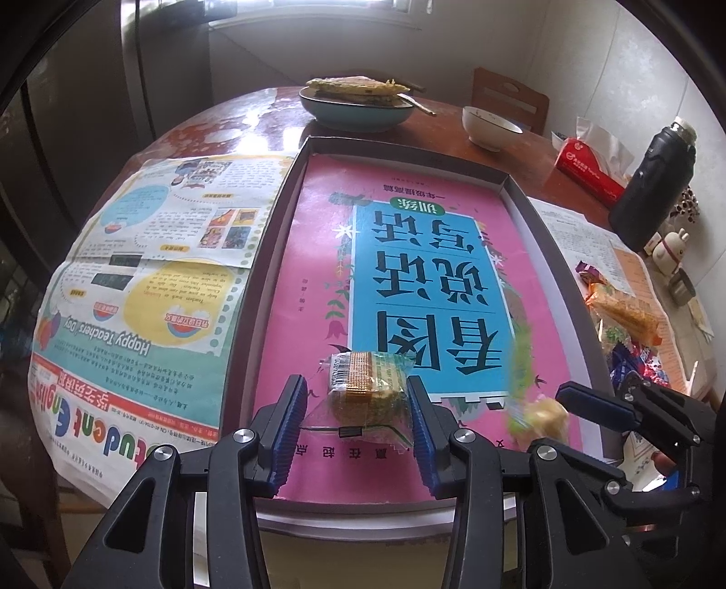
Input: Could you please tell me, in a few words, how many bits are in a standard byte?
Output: Eight bits
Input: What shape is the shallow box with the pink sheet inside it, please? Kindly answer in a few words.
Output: Rectangular
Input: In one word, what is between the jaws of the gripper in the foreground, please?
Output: Package
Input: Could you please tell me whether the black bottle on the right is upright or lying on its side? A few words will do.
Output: Standing upright
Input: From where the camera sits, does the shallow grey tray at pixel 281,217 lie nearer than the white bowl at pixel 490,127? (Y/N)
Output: Y.
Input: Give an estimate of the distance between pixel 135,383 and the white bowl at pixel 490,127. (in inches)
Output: 21.2 inches.
